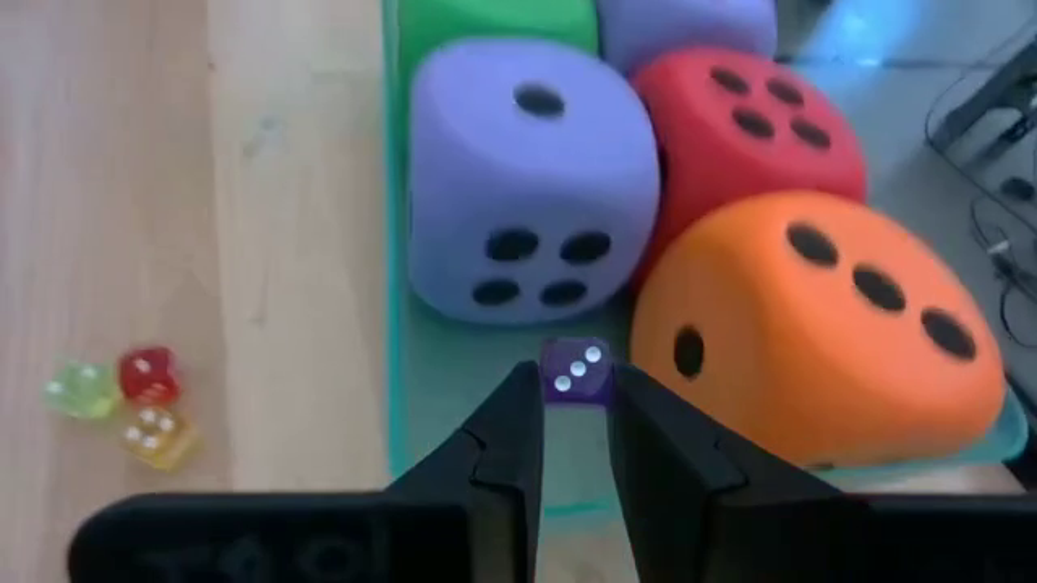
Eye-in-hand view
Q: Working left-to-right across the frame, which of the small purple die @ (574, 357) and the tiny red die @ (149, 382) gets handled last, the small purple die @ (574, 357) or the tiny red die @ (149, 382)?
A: The small purple die.
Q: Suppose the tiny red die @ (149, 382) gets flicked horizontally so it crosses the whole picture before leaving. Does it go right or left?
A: Right.
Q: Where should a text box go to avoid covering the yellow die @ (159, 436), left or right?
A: Right.
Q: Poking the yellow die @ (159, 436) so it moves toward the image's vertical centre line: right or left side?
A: Left.
